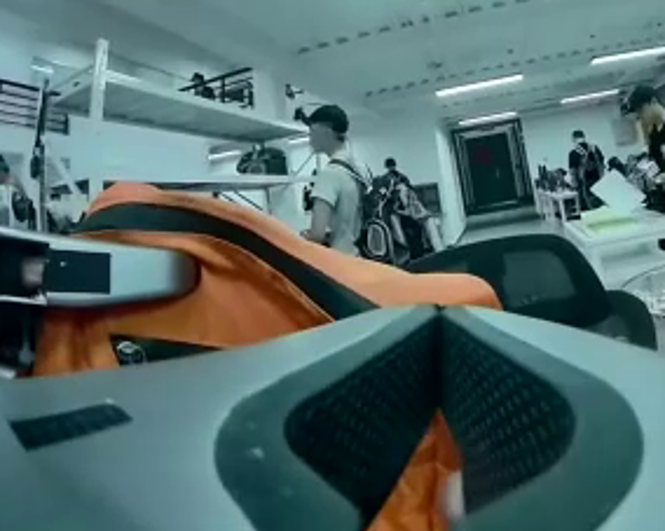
Between the point at x=502, y=111 and the point at x=481, y=146, the lens is nearest to the point at x=502, y=111.
From the viewpoint of this photo, the point at x=453, y=87 is 3.91m away.
A straight line from the point at x=532, y=167 to the point at x=453, y=87 would be 1.71m long.
The scene depth at the point at x=427, y=127 is 4.39m.
The z-distance from the camera to the point at x=497, y=204 is 4.86m.
Measured in 3D, the distance from the point at x=497, y=204 to the point at x=427, y=127 is 1.64m.
